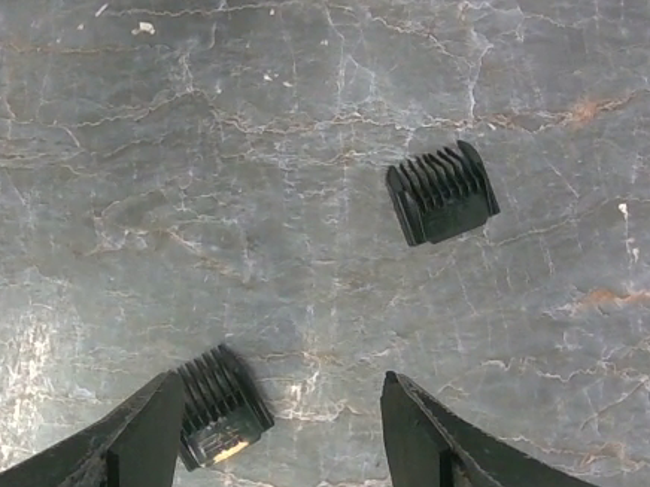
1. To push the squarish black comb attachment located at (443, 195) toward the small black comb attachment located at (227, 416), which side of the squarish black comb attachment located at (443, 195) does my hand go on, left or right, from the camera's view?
right
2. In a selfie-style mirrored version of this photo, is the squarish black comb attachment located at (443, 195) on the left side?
yes
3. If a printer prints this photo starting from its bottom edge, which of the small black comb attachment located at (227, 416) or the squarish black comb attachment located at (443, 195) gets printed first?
the small black comb attachment
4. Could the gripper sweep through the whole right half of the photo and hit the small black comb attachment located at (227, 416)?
no
